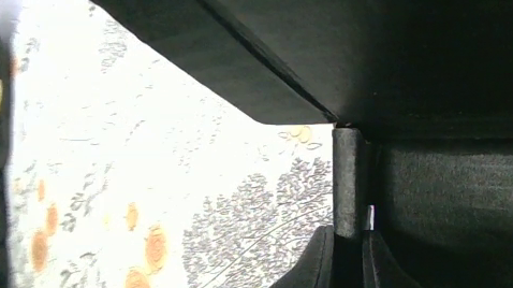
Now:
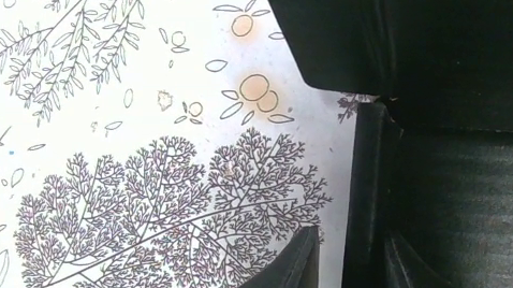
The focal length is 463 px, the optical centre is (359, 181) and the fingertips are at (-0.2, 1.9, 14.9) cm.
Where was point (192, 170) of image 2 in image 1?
[266, 195]
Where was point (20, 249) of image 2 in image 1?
[185, 266]
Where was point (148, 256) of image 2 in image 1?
[248, 262]
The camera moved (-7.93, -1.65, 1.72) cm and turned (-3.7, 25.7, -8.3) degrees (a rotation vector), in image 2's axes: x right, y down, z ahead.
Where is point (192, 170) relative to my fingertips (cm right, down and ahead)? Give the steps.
Same point in image 1: (266, 195)
Lens distortion: small
With the camera's turn undone = (266, 195) rotated by (3.7, -25.7, 8.3) degrees = (11, 130)
Shift in x = 11 - 192 = -181 px
Pixels from centre = 11 - 359 = -348 px
Depth = (focal length · move right - pixels from centre · move ahead) / shift = (463 · (-7.93) - (-348) · 1.72) / (-181) = (-3671.59 - (-598.56)) / (-181) = -3073.03 / (-181) = 17.0 cm
Right of the camera = (x - centre x) · depth / focal length = (192 - 359) · 17.0 / 463 = -6.1 cm
Down from the camera = (y - centre y) · depth / focal length = (170 - 181) · 17.0 / 463 = -0.4 cm
Offset = (right, down, depth) - fingertips = (-6.1, -0.4, 17.0) - (-0.2, 1.9, 14.9) = (-5.9, -2.3, 2.1) cm
Between the fingers? no
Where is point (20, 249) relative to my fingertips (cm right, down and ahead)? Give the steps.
Same point in image 1: (185, 266)
Lens distortion: small
With the camera's turn undone = (185, 266) rotated by (3.7, -25.7, 8.3) degrees = (-135, 206)
Shift in x = -135 - 20 = -155 px
Pixels from centre = -135 - 359 = -494 px
Depth = (focal length · move right - pixels from centre · move ahead) / shift = (463 · (-7.93) - (-494) · 1.72) / (-155) = (-3671.59 - (-849.68)) / (-155) = -2821.91 / (-155) = 18.2 cm
Right of the camera ≈ -13.5 cm
Down from the camera ≈ 2.7 cm
Offset = (right, down, depth) - fingertips = (-13.5, 2.7, 18.2) - (-0.2, 1.9, 14.9) = (-13.3, 0.8, 3.3) cm
Between the fingers? no
